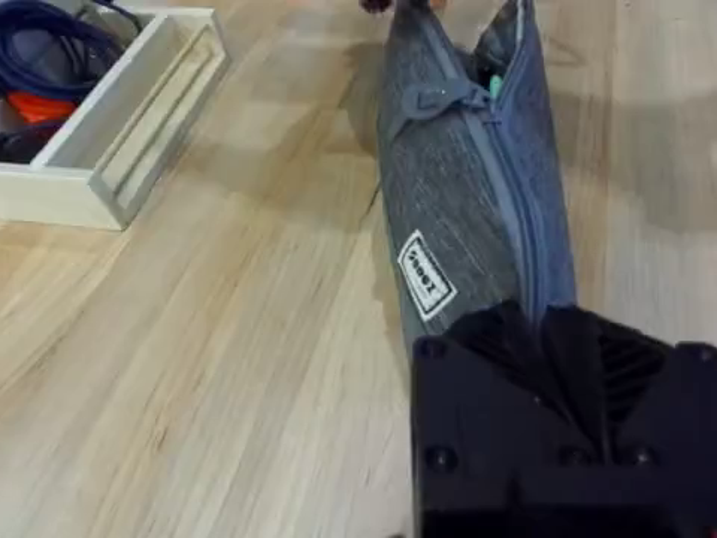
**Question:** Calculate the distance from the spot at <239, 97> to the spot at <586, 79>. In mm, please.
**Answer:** Approximately 251 millimeters.

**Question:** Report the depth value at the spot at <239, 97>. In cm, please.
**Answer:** Estimated at 41.4 centimeters.

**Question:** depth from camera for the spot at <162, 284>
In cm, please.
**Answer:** It's 31.5 centimeters away.

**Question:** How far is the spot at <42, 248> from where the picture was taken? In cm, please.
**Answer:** I'd estimate 34.5 centimeters.

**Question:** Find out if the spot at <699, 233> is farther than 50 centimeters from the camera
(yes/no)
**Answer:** no

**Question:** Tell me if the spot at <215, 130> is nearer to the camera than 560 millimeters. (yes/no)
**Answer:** yes

